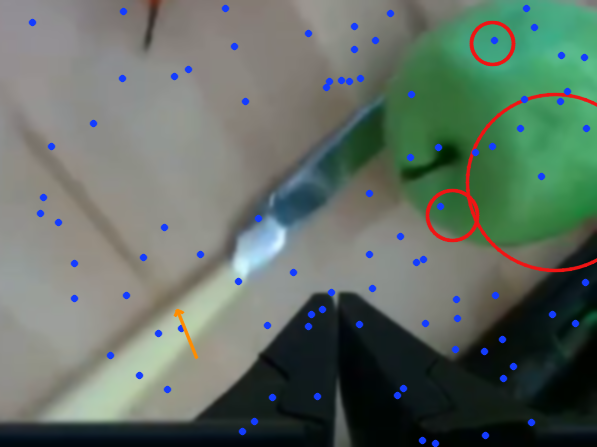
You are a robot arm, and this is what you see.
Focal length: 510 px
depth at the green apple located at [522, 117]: 13 cm
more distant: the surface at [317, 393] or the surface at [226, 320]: The surface at [226, 320]
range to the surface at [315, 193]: 18 cm
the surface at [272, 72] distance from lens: 17 cm
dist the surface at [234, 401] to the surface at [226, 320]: 13 cm
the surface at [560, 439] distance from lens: 3 cm
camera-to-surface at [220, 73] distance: 17 cm
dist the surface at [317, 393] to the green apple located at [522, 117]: 10 cm
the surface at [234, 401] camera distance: 6 cm
